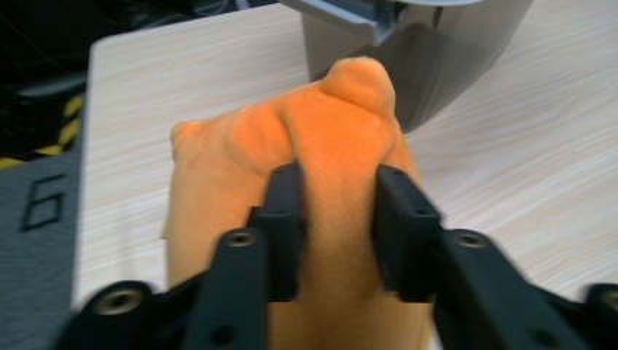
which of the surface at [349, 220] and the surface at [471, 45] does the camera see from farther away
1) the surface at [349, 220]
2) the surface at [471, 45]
2
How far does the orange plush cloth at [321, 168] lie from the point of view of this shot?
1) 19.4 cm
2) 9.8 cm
2
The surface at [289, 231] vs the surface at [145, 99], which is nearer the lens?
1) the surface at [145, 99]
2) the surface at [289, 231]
2
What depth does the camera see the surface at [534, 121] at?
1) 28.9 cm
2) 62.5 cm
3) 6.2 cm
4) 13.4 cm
1
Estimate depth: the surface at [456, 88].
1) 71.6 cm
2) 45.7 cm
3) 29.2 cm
3
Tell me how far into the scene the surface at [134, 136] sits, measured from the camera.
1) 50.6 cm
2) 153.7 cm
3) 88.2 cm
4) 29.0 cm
4
